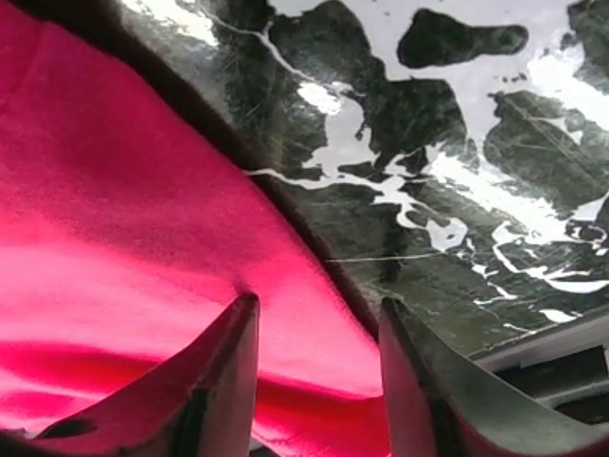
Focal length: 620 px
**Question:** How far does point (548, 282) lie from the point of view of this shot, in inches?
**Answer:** 5.6 inches.

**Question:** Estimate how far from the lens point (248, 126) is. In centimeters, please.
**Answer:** 10.6 centimeters.

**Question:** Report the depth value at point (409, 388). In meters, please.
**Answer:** 0.104 meters.

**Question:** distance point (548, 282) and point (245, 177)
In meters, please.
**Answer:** 0.076 meters.

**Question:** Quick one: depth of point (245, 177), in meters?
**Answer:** 0.116 meters.

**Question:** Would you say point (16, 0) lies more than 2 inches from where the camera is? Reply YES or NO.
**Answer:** YES.

